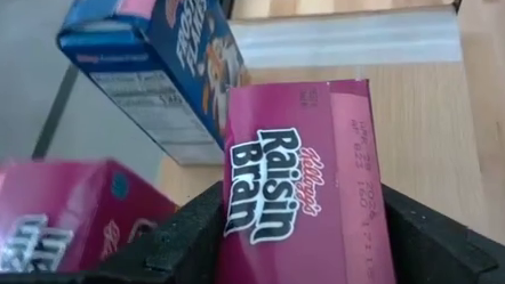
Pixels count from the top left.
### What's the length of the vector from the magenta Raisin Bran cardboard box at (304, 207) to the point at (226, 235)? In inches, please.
Approximately 0.7 in.

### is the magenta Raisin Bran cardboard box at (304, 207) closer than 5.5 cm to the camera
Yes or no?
No.

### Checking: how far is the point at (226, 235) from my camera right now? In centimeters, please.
Approximately 8.1 cm.

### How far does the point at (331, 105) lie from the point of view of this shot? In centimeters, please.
Approximately 8.8 cm.

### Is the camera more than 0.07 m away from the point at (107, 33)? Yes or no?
Yes.

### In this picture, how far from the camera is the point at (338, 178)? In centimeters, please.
Approximately 8.0 cm.

